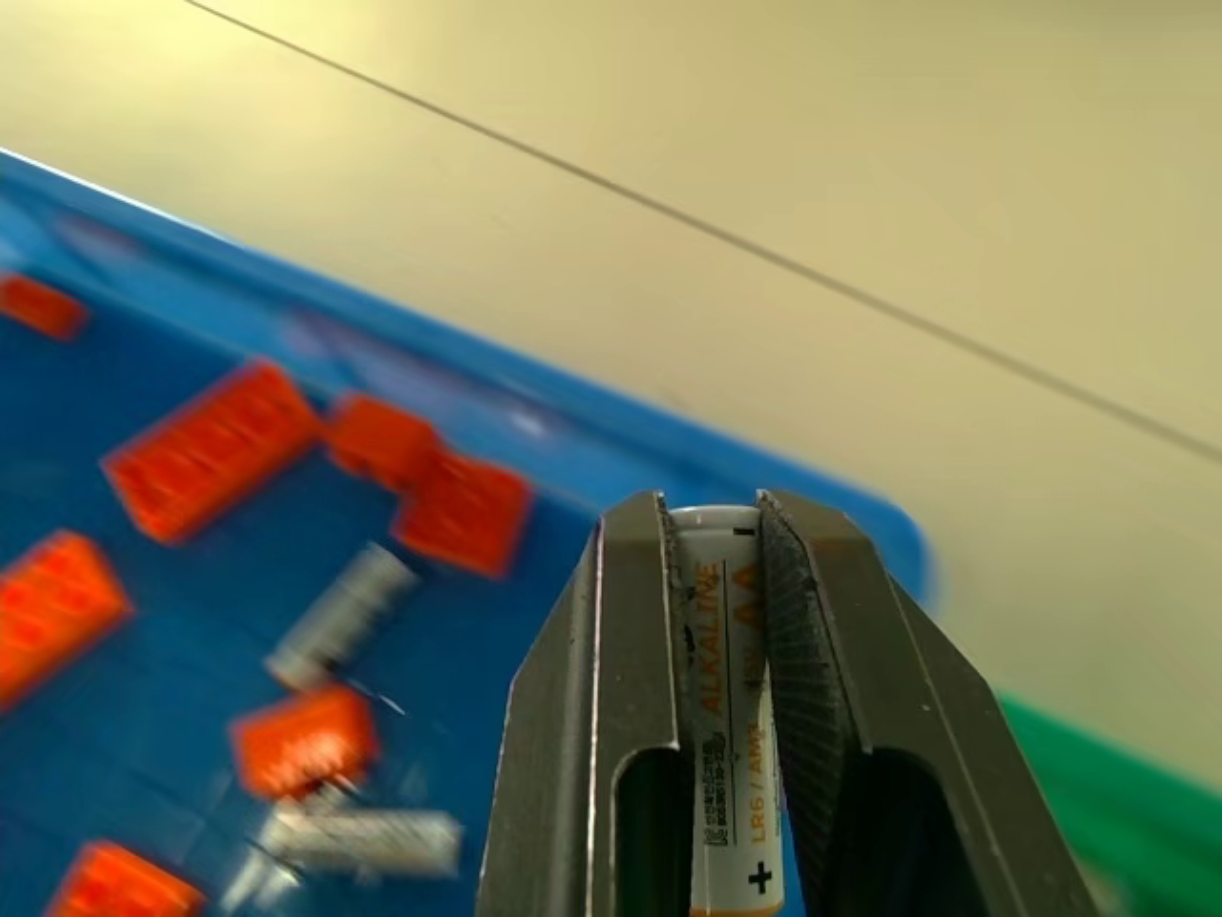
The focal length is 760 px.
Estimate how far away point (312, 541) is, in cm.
22.8
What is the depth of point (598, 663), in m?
0.064
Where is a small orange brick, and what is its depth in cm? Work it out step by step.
Location: (316, 736)
Opposite edges: (238, 764), (371, 723)
Apparent size = sqrt((371 - 238)^2 + (764 - 723)^2) = 139 px
Real size ≈ 3.7 cm
Distance = focal length * real size / apparent size = 760 * 3.7 / 139 = 20.2 cm
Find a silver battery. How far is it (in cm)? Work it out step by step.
Location: (329, 635)
Opposite edges: (285, 683), (396, 557)
Apparent size = sqrt((396 - 285)^2 + (683 - 557)^2) = 168 px
Real size ≈ 4.6 cm
Distance = focal length * real size / apparent size = 760 * 4.6 / 168 = 20.8 cm
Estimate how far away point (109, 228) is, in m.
0.242
